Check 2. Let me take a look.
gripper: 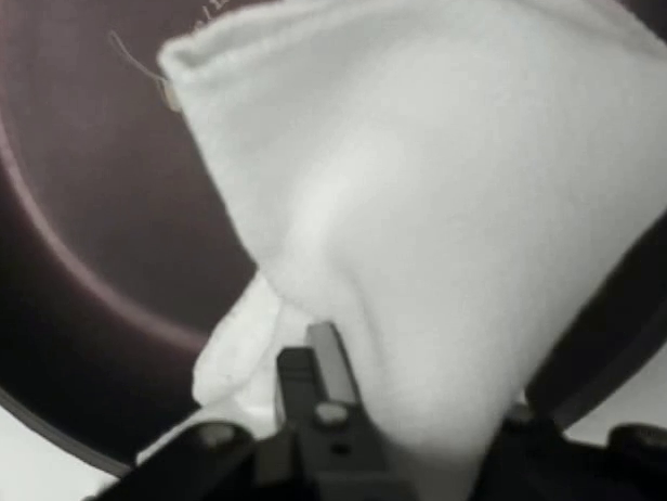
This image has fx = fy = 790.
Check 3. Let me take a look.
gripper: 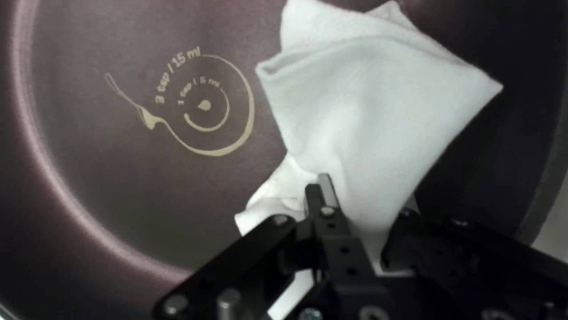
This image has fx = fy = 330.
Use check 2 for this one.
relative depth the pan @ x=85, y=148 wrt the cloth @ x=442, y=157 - 18.7 centimeters.
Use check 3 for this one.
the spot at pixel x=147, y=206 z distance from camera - 21.1 centimeters.
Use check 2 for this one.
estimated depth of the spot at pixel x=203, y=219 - 32.1 centimeters.
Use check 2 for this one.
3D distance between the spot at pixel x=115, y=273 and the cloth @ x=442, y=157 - 22.7 centimeters.
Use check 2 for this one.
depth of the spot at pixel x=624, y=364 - 23.0 centimeters.
